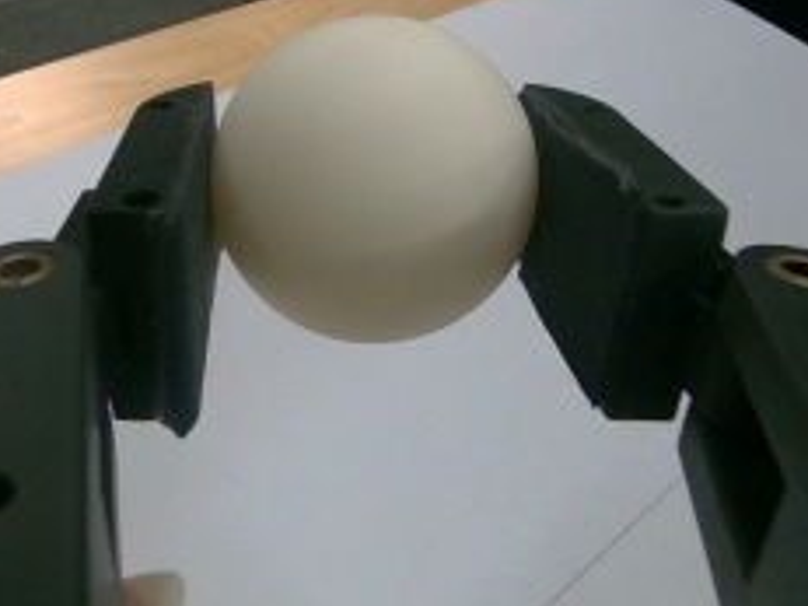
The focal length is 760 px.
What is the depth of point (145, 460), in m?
0.285
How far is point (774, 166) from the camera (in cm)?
45.7
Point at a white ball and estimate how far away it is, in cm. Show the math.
Position in the image: (372, 169)
Edges: (215, 178), (536, 178)
Size in the image = 536 − 215 = 321 px
True size ≈ 4.4 cm
Distance = focal length × true size ÷ size in the image = 760 × 4.4 ÷ 321 = 10.4 cm
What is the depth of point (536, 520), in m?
0.286
